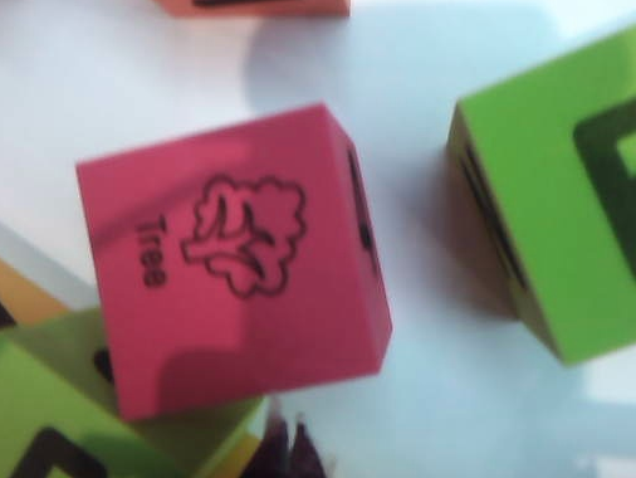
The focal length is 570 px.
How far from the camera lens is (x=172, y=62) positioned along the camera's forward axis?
163 millimetres

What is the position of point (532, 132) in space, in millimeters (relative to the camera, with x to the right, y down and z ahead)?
(38, -19, 99)

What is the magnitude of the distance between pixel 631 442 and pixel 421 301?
0.062 m

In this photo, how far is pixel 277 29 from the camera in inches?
6.19

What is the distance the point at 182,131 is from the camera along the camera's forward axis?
16.3cm

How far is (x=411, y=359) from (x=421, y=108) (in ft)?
0.219

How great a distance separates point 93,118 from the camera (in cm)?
16.7

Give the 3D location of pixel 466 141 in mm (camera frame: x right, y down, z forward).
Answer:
(29, -19, 109)

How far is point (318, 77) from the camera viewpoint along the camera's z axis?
155 millimetres

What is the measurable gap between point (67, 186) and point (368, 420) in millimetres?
108

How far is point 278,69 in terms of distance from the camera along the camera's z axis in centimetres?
15.7

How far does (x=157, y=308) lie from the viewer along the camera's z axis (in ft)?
0.364

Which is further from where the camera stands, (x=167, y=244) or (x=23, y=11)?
(x=23, y=11)

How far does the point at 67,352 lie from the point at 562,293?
0.326 feet

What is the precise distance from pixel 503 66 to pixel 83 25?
0.119 meters

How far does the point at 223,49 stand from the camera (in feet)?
0.525

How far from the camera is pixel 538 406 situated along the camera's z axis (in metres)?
0.147

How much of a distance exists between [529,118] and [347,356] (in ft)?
0.175

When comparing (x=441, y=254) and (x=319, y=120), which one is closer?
(x=319, y=120)

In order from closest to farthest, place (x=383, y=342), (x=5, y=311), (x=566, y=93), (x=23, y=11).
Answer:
1. (x=566, y=93)
2. (x=383, y=342)
3. (x=5, y=311)
4. (x=23, y=11)

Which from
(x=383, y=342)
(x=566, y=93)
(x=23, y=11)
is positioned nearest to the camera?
(x=566, y=93)

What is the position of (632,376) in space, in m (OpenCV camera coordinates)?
(0.079, 0.035, 0.143)

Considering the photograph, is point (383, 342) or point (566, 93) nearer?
point (566, 93)
